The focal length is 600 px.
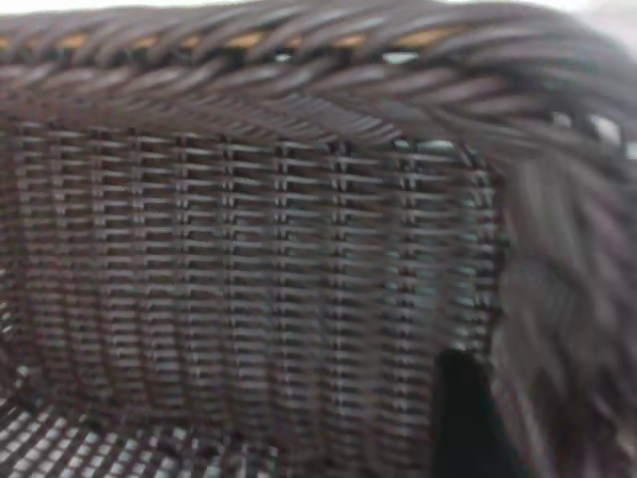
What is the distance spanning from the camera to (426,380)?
22.3 cm

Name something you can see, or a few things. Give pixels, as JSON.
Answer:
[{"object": "weave", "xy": [249, 299]}]

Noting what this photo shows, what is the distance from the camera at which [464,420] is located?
0.318ft

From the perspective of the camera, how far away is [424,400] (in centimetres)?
22.5
